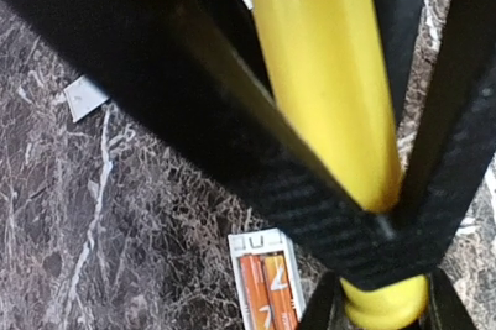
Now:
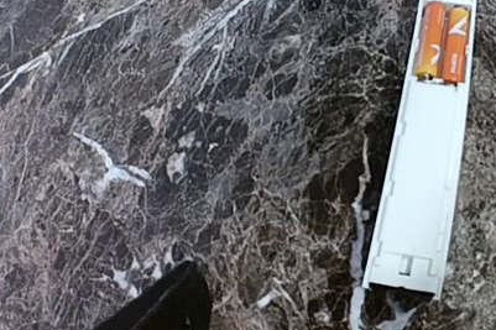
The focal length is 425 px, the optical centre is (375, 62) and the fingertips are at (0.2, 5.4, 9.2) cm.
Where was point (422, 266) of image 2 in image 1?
out of view
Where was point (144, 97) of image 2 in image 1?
out of view
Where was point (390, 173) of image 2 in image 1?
out of view
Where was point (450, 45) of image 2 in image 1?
[277, 302]
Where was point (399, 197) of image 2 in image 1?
out of view
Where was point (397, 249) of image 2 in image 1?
out of view
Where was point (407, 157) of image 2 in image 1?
out of view
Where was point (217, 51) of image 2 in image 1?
[83, 324]
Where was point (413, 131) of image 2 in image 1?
out of view
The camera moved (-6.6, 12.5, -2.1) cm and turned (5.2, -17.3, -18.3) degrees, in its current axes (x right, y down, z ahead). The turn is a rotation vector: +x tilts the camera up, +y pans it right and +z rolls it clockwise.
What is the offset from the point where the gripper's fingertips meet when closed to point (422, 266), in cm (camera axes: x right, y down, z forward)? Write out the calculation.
Match in image 1: out of view, so can't triangulate
Depth ~ 14.4 cm
Right of the camera ~ 1.7 cm
Down from the camera ~ 7.5 cm
Offset = (right, down, depth) - fingertips = (1.7, 7.5, 14.4) - (0.2, 5.4, 9.2) = (1.5, 2.1, 5.2) cm
Between the fingers? no
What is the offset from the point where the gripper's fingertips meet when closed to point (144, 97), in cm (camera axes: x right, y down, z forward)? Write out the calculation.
Match in image 1: out of view, so can't triangulate
Depth ~ 22.1 cm
Right of the camera ~ -13.4 cm
Down from the camera ~ 2.0 cm
Offset = (right, down, depth) - fingertips = (-13.4, 2.0, 22.1) - (0.2, 5.4, 9.2) = (-13.6, -3.4, 12.9) cm
Between the fingers? no
